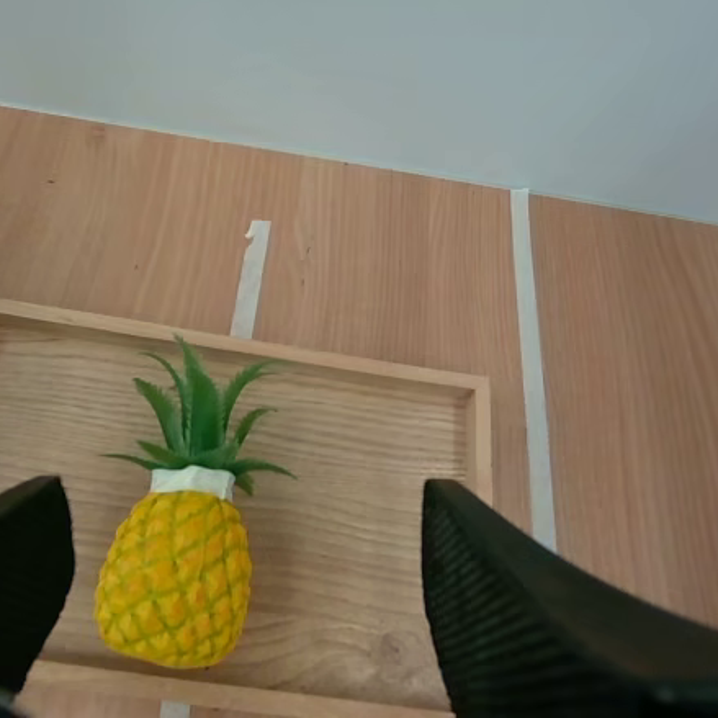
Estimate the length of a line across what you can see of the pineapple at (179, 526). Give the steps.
Real size ≈ 11.0 cm
Edges: (135, 656), (231, 379)
Size in pixels = sqrt((231 - 135)^2 + (656 - 379)^2) = 293 px
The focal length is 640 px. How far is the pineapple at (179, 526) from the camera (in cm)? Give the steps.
Depth = focal length * real size / size in pixels = 640 * 11.0 / 293 = 24.0 cm
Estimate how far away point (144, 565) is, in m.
0.227
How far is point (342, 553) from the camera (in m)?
0.292
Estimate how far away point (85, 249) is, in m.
0.362
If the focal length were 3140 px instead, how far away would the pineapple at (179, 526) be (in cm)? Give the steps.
Depth = focal length * real size / size in pixels = 3140 * 11.0 / 293 = 117.9 cm
